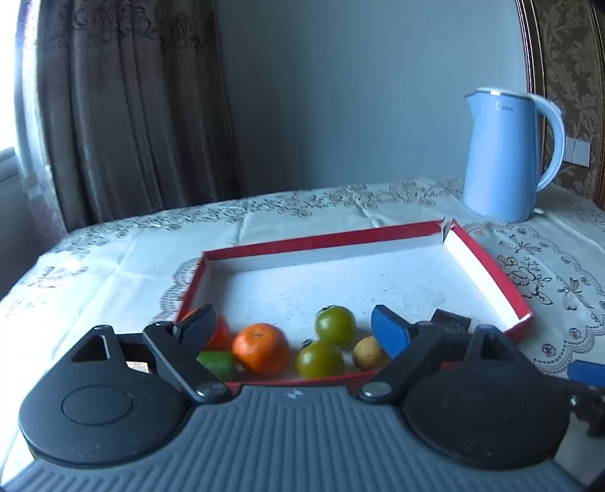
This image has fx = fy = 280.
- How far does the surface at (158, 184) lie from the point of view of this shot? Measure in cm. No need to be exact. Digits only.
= 86
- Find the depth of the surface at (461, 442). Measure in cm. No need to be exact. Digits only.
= 4
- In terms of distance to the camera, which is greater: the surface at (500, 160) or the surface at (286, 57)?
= surface at (286, 57)
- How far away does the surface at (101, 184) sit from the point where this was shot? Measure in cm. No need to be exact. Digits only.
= 63
